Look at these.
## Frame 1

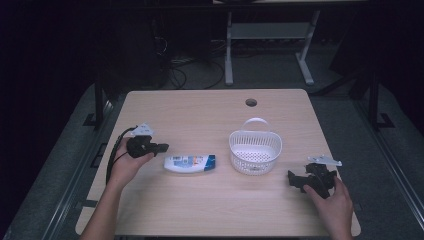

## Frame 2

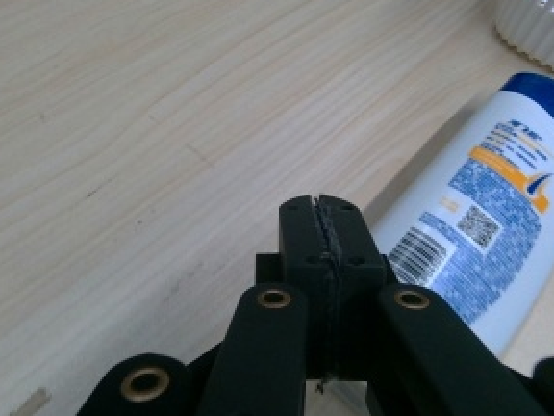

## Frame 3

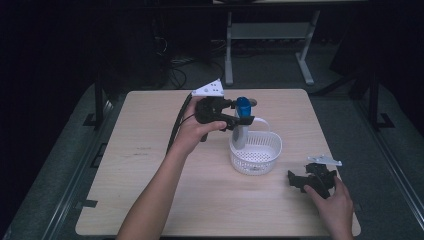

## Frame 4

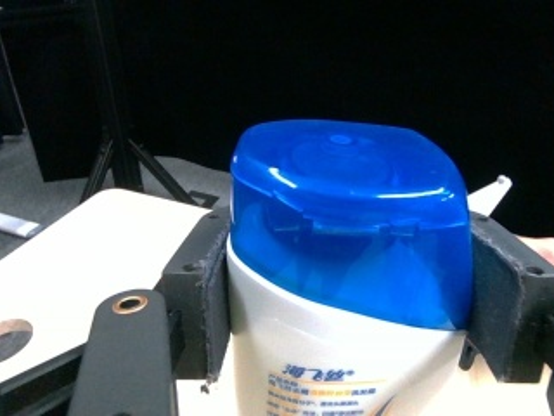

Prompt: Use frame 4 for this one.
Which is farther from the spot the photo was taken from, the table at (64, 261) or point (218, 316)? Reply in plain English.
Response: The table at (64, 261).

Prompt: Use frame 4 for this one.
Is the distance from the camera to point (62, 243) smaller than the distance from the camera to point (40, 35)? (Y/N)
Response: Y

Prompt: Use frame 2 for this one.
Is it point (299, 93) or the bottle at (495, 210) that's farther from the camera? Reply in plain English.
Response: Looks like point (299, 93).

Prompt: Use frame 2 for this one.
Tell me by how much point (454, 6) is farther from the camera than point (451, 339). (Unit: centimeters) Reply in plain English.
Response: by 20.5cm

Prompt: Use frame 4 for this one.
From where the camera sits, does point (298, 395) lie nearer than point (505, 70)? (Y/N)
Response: Y

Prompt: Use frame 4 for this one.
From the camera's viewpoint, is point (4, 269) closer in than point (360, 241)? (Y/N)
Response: N

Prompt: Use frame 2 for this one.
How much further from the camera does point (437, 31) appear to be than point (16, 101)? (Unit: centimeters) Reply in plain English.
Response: Something like 4.9cm.

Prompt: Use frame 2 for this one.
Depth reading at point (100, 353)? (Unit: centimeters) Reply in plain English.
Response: Maybe 15.1cm.

